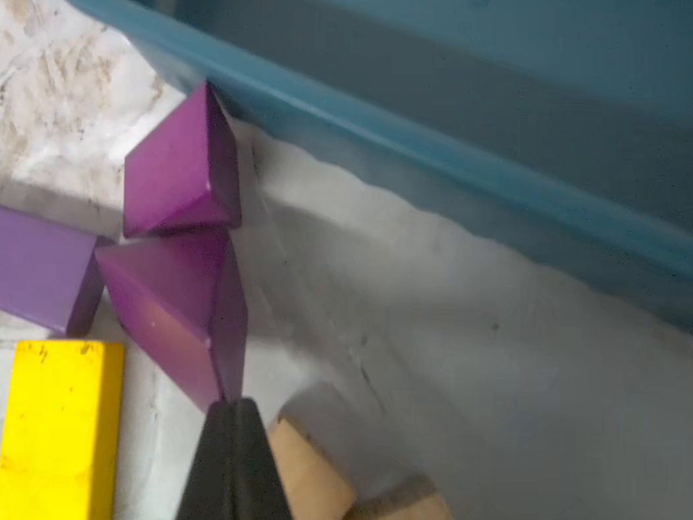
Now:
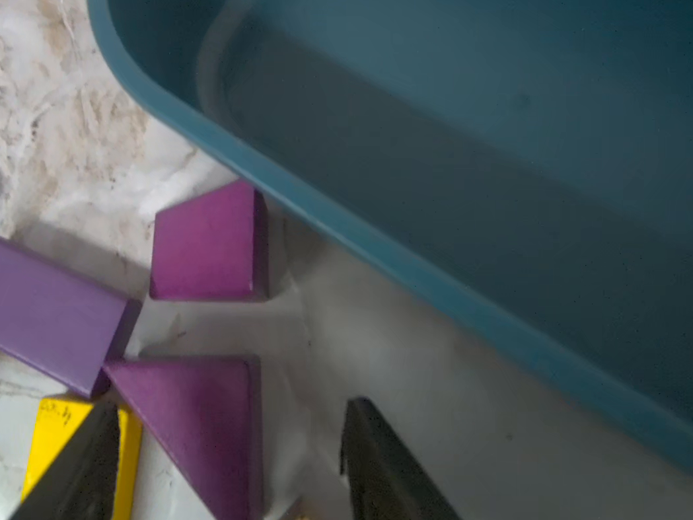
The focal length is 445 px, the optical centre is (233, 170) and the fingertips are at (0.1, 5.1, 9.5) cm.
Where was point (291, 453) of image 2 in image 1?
[271, 368]
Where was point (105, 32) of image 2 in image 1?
out of view
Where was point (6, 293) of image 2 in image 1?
out of view
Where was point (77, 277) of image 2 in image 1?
[49, 223]
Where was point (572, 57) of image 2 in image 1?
out of view
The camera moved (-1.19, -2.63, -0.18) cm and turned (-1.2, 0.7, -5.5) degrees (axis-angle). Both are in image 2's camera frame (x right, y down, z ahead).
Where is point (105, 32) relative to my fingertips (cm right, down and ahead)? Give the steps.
Match in image 1: out of view, so can't triangulate
Depth ≈ 10.7 cm
Right of the camera ≈ -3.1 cm
Down from the camera ≈ -3.1 cm
Offset = (right, down, depth) − fingertips = (-3.1, -3.1, 10.7) − (0.1, 5.1, 9.5) = (-3.2, -8.2, 1.2) cm
Between the fingers? no
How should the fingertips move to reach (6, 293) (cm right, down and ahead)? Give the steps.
Match in image 1: out of view, so can't triangulate
Depth ≈ 14.7 cm
Right of the camera ≈ -7.5 cm
Down from the camera ≈ 3.8 cm
Offset = (right, down, depth) − fingertips = (-7.5, 3.8, 14.7) − (0.1, 5.1, 9.5) = (-7.6, -1.3, 5.2) cm
Between the fingers? no
